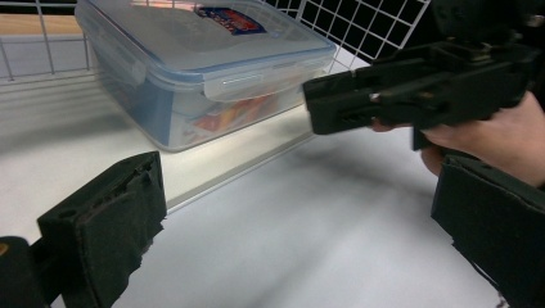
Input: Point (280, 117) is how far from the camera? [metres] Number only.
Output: 0.283
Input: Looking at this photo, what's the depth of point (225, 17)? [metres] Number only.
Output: 0.235
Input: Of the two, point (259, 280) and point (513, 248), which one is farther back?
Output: point (259, 280)
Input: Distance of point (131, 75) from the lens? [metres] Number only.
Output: 0.172
